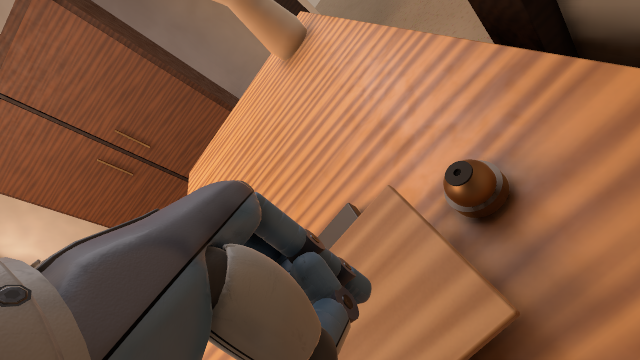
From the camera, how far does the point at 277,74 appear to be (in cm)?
79.8

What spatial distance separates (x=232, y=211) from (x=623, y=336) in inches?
7.95

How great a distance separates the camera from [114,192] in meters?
2.62

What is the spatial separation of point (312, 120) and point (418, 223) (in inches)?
13.68

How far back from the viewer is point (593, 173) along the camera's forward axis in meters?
0.19

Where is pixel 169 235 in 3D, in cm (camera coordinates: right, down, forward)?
(-3.6, 1.3, 7.1)

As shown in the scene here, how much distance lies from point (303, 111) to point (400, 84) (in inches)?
9.00

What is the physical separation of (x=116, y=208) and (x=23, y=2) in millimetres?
1589

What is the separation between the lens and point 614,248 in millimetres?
169

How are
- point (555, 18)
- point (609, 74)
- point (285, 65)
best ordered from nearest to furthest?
point (609, 74)
point (555, 18)
point (285, 65)

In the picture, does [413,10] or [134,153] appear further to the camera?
[134,153]

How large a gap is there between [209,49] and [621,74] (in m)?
3.27

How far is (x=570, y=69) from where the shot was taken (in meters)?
0.23

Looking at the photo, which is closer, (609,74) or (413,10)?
(609,74)

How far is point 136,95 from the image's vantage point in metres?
2.30

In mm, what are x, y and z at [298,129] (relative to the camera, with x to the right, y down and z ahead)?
(-39, -92, 548)

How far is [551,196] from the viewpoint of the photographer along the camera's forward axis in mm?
203

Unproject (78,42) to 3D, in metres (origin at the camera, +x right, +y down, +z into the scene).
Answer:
(-1.635, -0.931, 2.036)

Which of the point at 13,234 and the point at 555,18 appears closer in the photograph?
the point at 555,18

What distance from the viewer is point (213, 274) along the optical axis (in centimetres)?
7.4

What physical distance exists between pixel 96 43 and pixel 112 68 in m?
0.17

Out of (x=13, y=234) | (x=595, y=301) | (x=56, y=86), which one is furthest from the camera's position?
(x=13, y=234)

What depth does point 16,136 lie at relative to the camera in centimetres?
219.4
